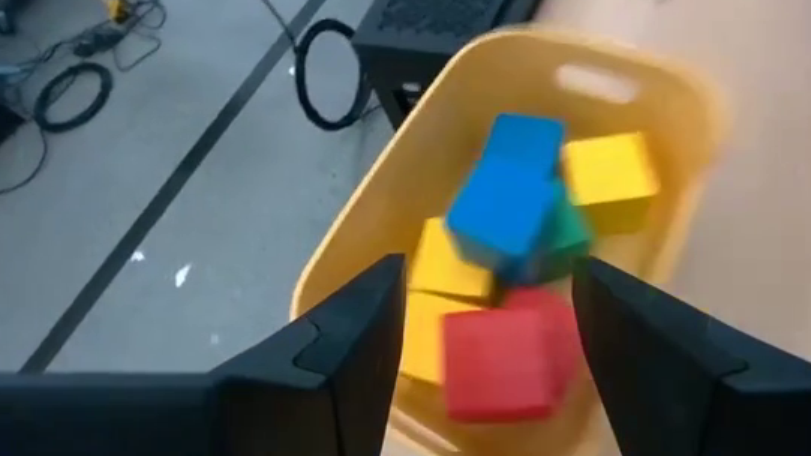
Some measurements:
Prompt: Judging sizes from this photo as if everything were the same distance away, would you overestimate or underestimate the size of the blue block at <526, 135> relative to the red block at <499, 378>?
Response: underestimate

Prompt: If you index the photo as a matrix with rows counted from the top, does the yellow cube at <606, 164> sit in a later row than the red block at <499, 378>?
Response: no

